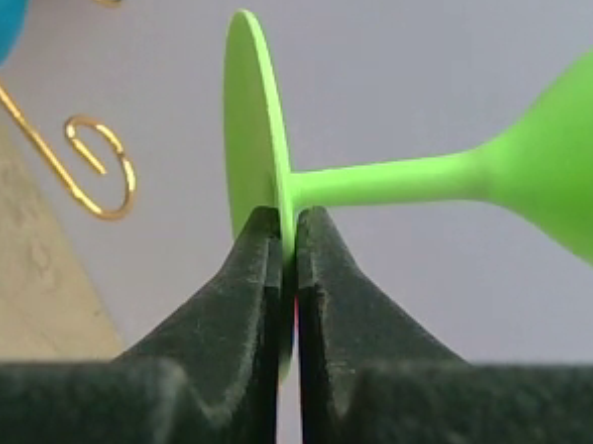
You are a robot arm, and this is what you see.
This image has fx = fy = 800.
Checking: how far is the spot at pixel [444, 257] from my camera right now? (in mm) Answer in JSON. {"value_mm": 781}
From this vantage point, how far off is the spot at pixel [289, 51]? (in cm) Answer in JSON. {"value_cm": 74.9}
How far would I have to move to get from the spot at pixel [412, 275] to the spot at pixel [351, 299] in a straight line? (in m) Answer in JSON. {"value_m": 0.704}
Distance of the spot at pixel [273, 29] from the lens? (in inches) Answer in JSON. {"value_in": 29.3}
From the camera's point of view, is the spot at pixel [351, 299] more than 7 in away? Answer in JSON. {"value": false}
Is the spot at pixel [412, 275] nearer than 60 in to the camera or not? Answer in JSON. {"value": true}
